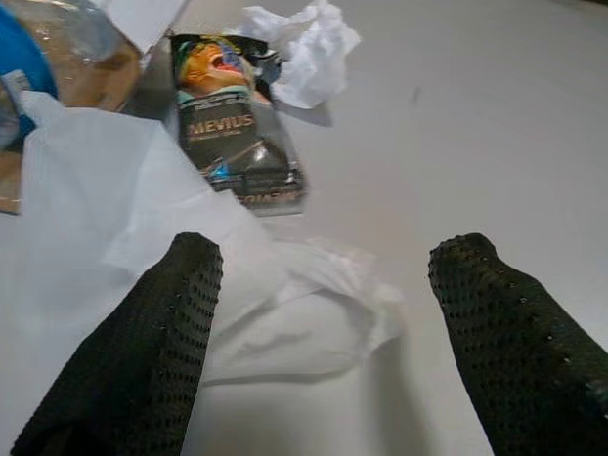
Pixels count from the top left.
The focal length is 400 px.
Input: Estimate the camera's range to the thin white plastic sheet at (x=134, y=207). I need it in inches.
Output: 4.9 in
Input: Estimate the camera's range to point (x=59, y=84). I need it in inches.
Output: 6.7 in
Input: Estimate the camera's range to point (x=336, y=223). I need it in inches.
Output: 7.2 in
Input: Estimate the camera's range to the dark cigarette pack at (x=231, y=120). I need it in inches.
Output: 6.8 in
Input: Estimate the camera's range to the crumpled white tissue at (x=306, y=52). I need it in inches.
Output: 9.0 in
